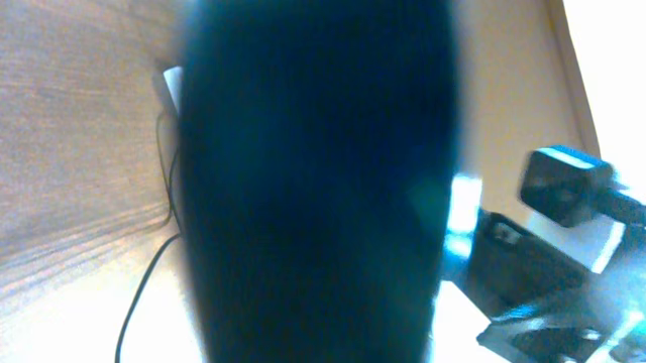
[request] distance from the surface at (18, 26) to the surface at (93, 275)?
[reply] 10.4 inches.
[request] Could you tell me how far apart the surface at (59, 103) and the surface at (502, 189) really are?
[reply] 34.5 inches.
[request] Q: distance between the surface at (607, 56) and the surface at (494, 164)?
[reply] 12.9 inches.
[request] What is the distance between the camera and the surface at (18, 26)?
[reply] 13.1 inches.
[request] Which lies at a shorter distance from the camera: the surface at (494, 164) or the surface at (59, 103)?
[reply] The surface at (59, 103).
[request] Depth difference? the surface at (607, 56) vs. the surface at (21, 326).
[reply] 18.5 inches.
